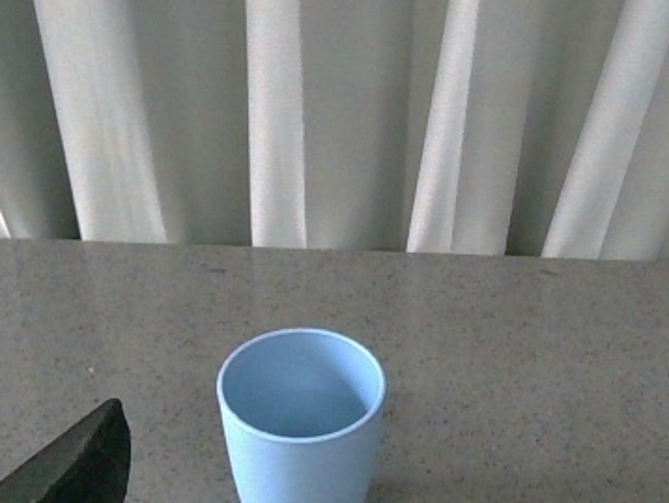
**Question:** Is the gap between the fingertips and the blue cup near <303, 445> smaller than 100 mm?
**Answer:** no

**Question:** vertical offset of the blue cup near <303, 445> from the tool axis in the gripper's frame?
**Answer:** down 151 mm

